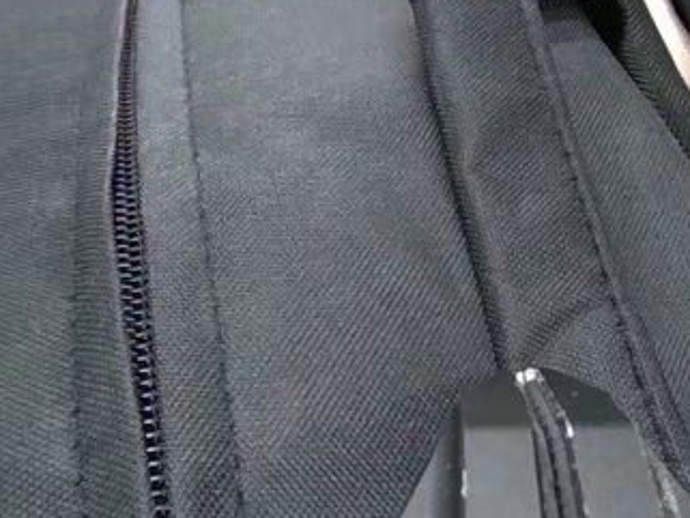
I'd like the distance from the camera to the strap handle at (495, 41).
13.5 centimeters

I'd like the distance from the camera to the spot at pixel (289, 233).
12.1 centimeters

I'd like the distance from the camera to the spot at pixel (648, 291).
10.9 centimeters

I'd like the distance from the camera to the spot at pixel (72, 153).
14.6 centimeters

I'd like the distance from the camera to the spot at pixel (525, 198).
11.7 centimeters

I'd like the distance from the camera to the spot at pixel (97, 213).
12.9 centimeters

